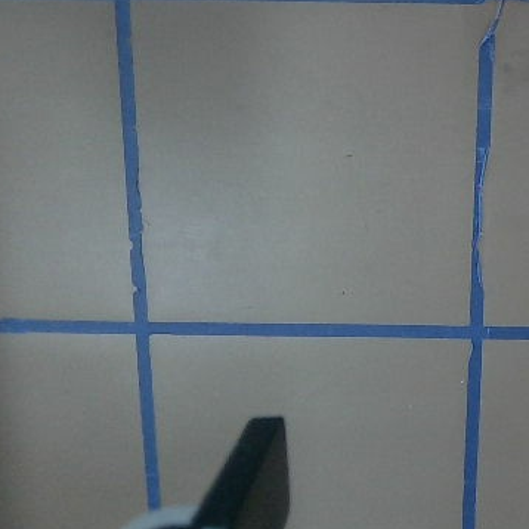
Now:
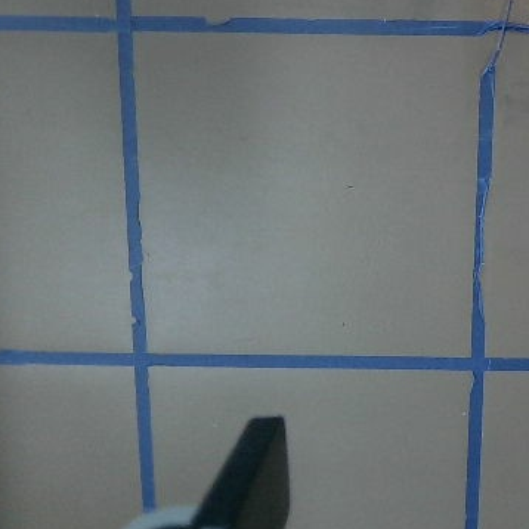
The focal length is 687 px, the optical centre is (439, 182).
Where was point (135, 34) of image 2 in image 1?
[132, 2]
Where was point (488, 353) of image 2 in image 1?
[486, 322]
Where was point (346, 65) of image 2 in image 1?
[345, 33]
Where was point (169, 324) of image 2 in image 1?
[169, 292]
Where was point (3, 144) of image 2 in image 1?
[1, 112]
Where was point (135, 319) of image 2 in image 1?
[135, 288]
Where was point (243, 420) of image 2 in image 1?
[243, 388]
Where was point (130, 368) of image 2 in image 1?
[132, 337]
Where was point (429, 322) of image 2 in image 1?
[428, 291]
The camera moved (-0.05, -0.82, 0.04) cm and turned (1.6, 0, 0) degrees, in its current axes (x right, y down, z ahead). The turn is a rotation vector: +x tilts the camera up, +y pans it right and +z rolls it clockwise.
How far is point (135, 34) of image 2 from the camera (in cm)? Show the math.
Match in image 1: (132, 2)
Lens distortion: small
Without the rotation = (132, 2) rotated by (-1.6, 0, 0) degrees = (134, 22)
Shift in y = 22 - 34 = -12 px
Pixels from centre = 22 - 182 = -160 px
Depth = (focal length * move down - pixels from centre * move ahead) / shift = (687 * (-0.82) - (-160) * 0.04) / (-12) = (-563.34 - (-6.4)) / (-12) = -556.94 / (-12) = 46.4 cm
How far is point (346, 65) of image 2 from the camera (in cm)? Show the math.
Match in image 1: (345, 33)
Lens distortion: small
Without the rotation = (345, 33) rotated by (-1.6, 0, 0) degrees = (346, 53)
Shift in y = 53 - 65 = -12 px
Pixels from centre = 53 - 182 = -129 px
Depth = (focal length * move down - pixels from centre * move ahead) / shift = (687 * (-0.82) - (-129) * 0.04) / (-12) = (-563.34 - (-5.16)) / (-12) = -558.18 / (-12) = 46.5 cm
